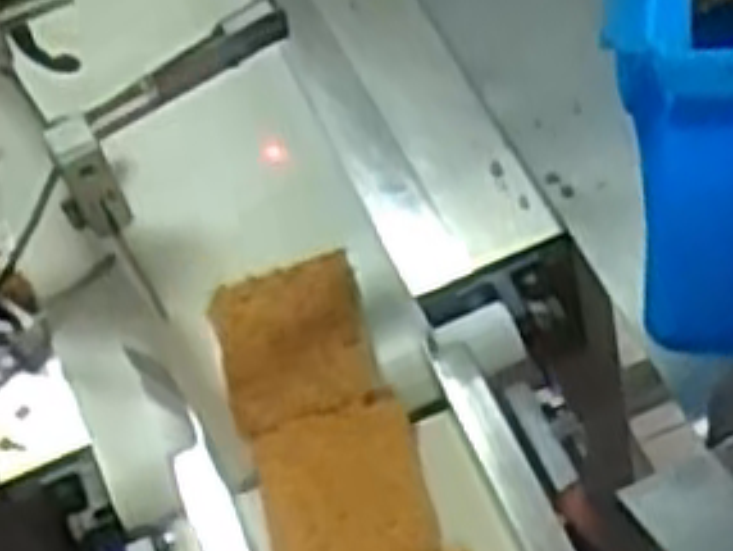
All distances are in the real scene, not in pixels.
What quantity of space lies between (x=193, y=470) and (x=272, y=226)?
0.22 metres

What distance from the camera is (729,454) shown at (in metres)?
0.69

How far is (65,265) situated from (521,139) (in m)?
0.23

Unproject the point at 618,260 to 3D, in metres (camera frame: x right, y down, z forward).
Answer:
(0.134, -0.009, 0.849)

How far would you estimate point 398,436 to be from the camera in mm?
687

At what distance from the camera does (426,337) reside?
0.74 meters

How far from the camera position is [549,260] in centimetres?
76.6

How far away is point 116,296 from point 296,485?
6.81 inches

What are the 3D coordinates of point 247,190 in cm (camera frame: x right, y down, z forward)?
(-6.1, -4.3, 85.6)

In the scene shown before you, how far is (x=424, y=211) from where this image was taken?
0.81 meters

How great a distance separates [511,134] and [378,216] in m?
0.08

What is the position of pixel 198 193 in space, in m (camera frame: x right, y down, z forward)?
(-0.086, -0.042, 0.858)

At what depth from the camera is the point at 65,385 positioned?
0.76 metres

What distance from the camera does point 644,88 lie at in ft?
1.66

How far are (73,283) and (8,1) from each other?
134mm

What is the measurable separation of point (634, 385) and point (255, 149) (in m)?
0.60

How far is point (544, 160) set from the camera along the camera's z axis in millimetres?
804

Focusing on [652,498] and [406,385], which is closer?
[652,498]

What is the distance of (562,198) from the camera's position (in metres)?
0.80
